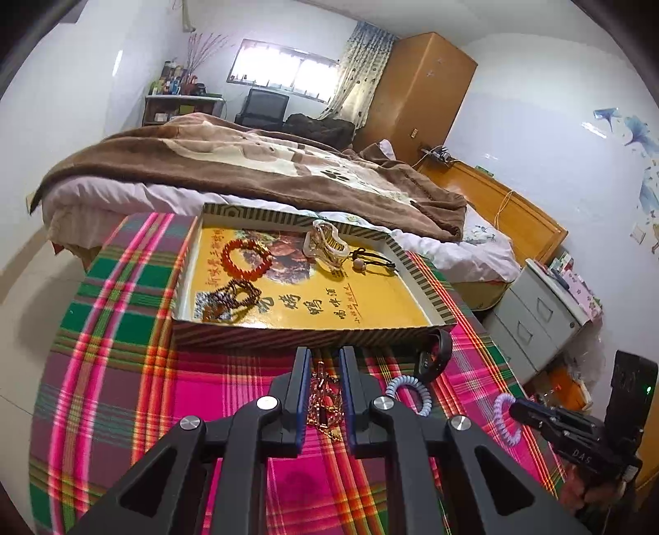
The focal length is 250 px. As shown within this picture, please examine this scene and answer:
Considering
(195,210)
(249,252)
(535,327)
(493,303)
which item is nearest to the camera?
(249,252)

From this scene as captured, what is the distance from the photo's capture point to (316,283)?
31.8 centimetres

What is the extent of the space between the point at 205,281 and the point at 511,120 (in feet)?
7.337

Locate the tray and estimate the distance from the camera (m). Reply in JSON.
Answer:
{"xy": [313, 336], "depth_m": 0.219}

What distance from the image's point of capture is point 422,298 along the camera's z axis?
0.366m

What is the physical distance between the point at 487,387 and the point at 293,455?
0.318 m

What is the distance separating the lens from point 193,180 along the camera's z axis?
52.4 cm

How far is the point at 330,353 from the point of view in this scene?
246 mm

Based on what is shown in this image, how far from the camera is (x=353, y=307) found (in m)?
0.307

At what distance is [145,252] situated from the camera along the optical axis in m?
0.255

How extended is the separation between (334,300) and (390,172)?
158.8 cm

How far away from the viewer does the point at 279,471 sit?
14.2cm

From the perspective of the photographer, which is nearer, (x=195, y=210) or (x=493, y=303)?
(x=195, y=210)

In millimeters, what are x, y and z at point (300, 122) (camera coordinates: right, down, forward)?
(-244, -1563, 2017)

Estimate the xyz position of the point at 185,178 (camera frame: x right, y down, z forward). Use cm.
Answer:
(-34.7, -26.9, 51.0)

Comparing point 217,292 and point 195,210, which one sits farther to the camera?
point 195,210

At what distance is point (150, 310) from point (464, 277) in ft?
3.172

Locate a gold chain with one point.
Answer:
(323, 397)

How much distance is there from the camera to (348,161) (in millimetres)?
1714
